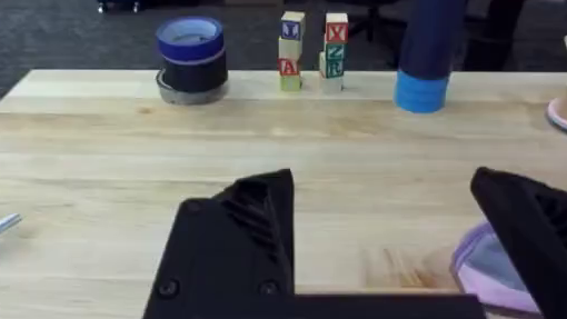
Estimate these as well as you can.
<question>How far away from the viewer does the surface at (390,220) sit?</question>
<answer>Somewhere near 452 millimeters.</answer>
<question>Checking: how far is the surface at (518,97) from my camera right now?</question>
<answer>Roughly 615 millimeters.</answer>
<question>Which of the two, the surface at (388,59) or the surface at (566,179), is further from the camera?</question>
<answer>The farther one is the surface at (388,59).</answer>
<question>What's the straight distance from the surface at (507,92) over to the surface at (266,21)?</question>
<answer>Roughly 2497 millimeters.</answer>
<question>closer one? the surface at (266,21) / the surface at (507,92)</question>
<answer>The surface at (507,92) is closest.</answer>
